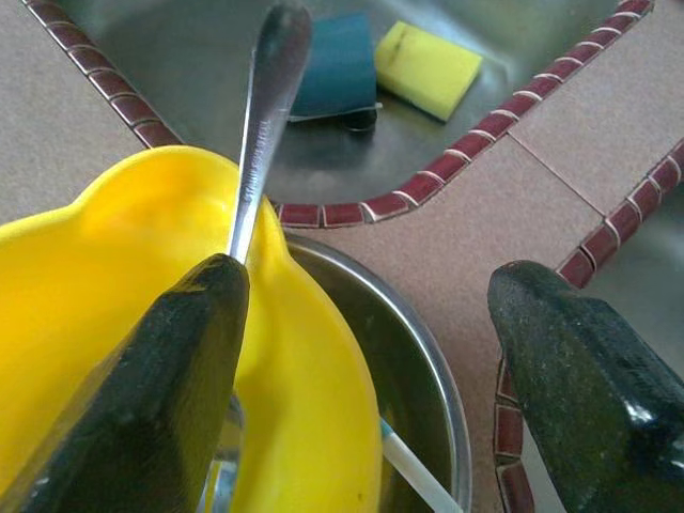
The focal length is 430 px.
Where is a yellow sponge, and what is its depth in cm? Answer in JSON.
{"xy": [423, 68], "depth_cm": 41.1}
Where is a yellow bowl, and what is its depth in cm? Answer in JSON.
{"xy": [87, 264], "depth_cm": 11.4}
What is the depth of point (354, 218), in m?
0.196
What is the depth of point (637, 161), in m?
0.221
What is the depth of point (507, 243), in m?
0.197
